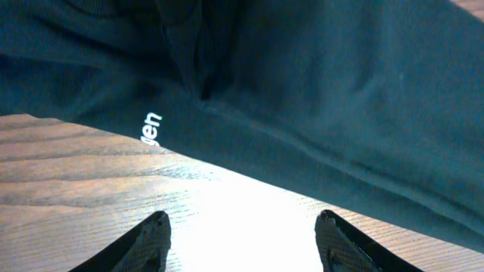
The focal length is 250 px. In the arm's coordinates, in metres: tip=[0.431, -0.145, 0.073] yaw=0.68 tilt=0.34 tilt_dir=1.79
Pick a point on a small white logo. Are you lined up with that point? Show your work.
Small white logo: pixel (150, 132)
Going straight down, the gripper lands at: (224, 167)
Error right in the image ≈ -0.049 m
Error up in the image ≈ 0.025 m
Image right, in the arm's axes = (cos(yaw), sin(yaw)) = (cos(0.68), sin(0.68)) = (0.778, 0.629)
Image up, in the arm's axes = (-sin(yaw), cos(yaw)) = (-0.629, 0.778)
Move = error right * image right + error up * image up = -0.049 * (0.778, 0.629) + 0.025 * (-0.629, 0.778) = (-0.054, -0.011) m
Target = tip + move = (0.431, -0.145) + (-0.054, -0.011) = (0.377, -0.156) m
Length of the move = sqrt((-0.054)^2 + (-0.011)^2) = 0.055 m
Lined up (within 0.02 m)? 0.055 >= 0.02, so no
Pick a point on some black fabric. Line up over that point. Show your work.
Black fabric: pixel (316, 94)
Going straight down, the gripper lands at: (224, 167)
Error right in the image ≈ 0.063 m
Error up in the image ≈ 0.052 m
Image right, in the arm's axes = (cos(yaw), sin(yaw)) = (cos(0.68), sin(0.68)) = (0.778, 0.629)
Image up, in the arm's axes = (-sin(yaw), cos(yaw)) = (-0.629, 0.778)
Move = error right * image right + error up * image up = 0.063 * (0.778, 0.629) + 0.052 * (-0.629, 0.778) = (0.016, 0.080) m
Target = tip + move = (0.431, -0.145) + (0.016, 0.080) = (0.447, -0.065) m
Length of the move = sqrt(0.016^2 + 0.080^2) = 0.082 m
Lined up to begin with (within 0.02 m)? 0.082 >= 0.02, so no
